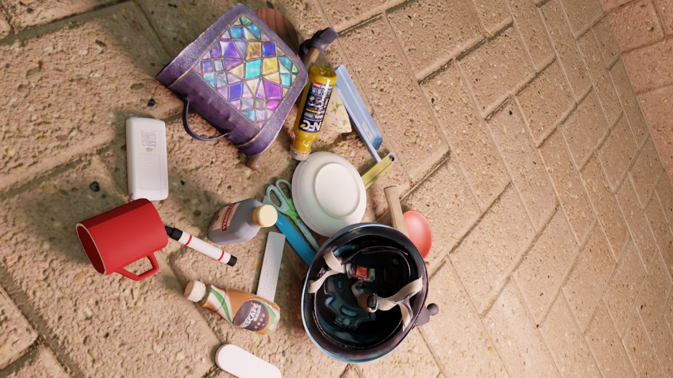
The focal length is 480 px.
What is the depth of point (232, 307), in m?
0.79
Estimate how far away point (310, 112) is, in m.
0.89
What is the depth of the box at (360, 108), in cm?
104.4
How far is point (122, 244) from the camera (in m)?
0.68
